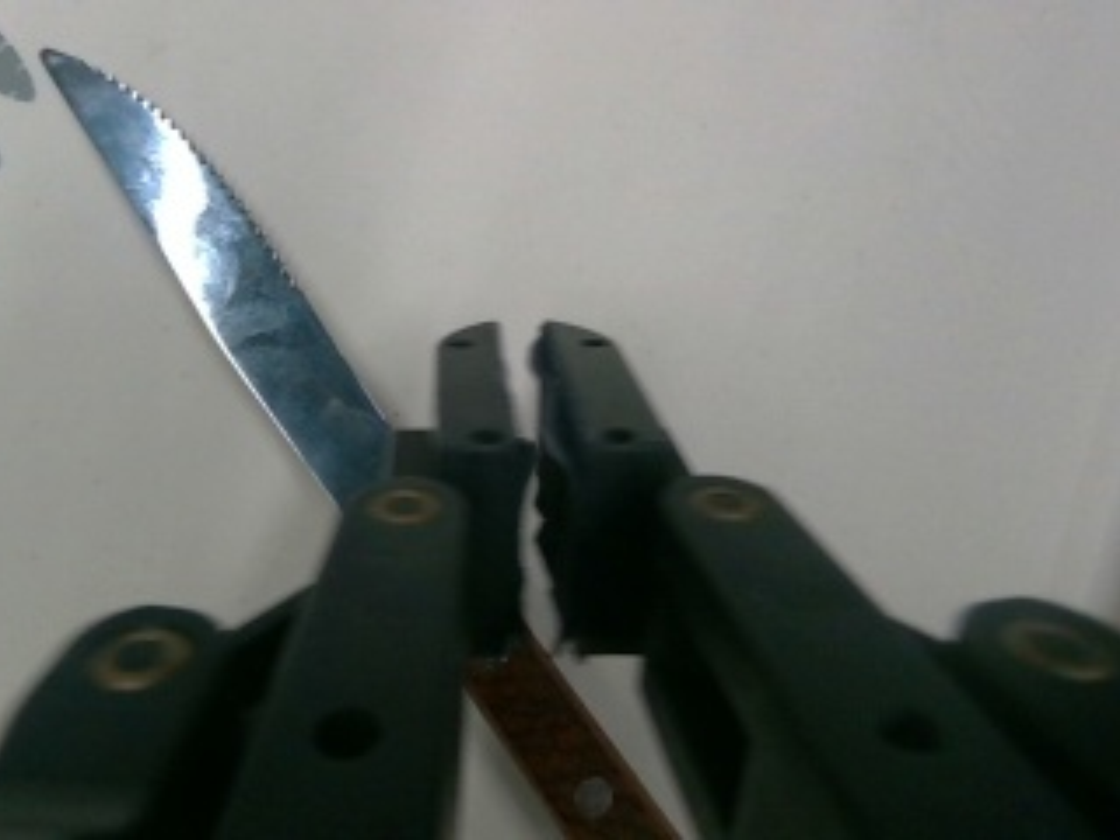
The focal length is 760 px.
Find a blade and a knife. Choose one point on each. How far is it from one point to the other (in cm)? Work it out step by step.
Blade: pixel (229, 271), depth ≈ 11.8 cm
Knife: pixel (253, 309), depth ≈ 11.7 cm
Gap in the image plane ≈ 0.7 cm
Depth gap = 11.8 - 11.7 = 0.1 cm
Total distance = sqrt(gap in the image plane^2 + depth gap^2) = sqrt(0.7^2 + 0.1^2) = 0.7 cm
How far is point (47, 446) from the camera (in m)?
0.113
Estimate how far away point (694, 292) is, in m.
0.125
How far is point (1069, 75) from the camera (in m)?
0.134
